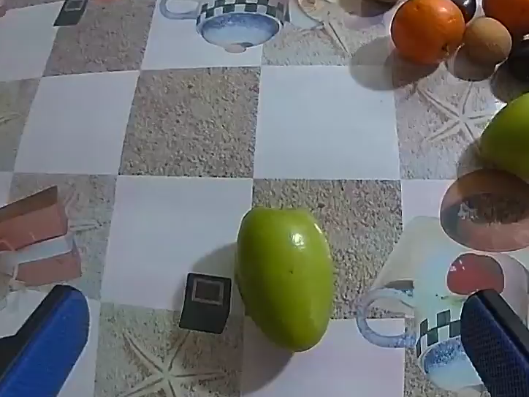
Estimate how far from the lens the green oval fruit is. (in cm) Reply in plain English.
Maybe 15.4cm.

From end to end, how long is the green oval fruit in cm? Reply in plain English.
Probably 5.2cm.

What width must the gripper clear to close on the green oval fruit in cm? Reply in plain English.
3.6cm

